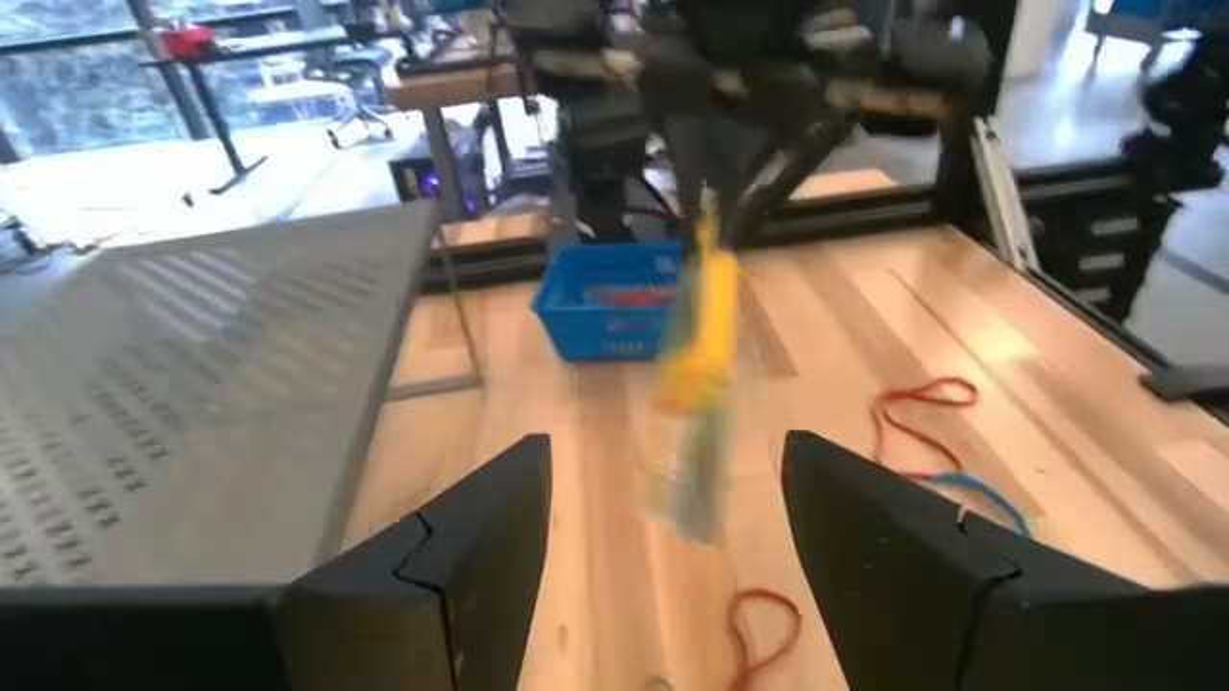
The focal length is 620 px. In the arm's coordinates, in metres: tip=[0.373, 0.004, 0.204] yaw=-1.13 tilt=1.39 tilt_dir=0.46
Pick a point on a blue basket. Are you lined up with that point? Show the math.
Blue basket: at (600, 329)
Spot straight below the gripper: below the image
Offset right in the image ≈ -0.045 m
Offset up in the image ≈ 0.347 m
Image right, in the arm's axes = (cos(yaw), sin(yaw)) = (cos(-1.13), sin(-1.13)) = (0.427, -0.904)
Image up, in the arm's axes = (-sin(yaw), cos(yaw)) = (0.904, 0.427)
Move = offset right × image right + offset up × image up = -0.045 × (0.427, -0.904) + 0.347 × (0.904, 0.427) = (0.294, 0.189) m
New position = tip + move = (0.373, 0.004) + (0.294, 0.189) = (0.667, 0.193) m
Length of the move = √(0.294² + 0.189²) = 0.350 m
Lined up (within 0.02 m)? 0.350 ≥ 0.02, so no
